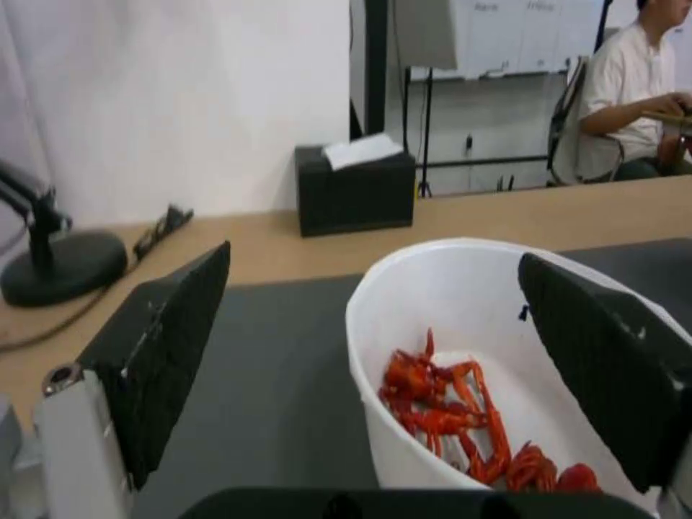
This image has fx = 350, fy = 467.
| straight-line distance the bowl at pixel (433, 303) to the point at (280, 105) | 457 mm |
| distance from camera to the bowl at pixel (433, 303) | 344 mm |
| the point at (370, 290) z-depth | 301 mm |
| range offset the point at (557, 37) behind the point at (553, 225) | 2235 mm |
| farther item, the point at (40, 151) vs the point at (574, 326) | The point at (40, 151) |
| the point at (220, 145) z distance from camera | 662 mm |
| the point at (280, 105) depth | 661 mm |
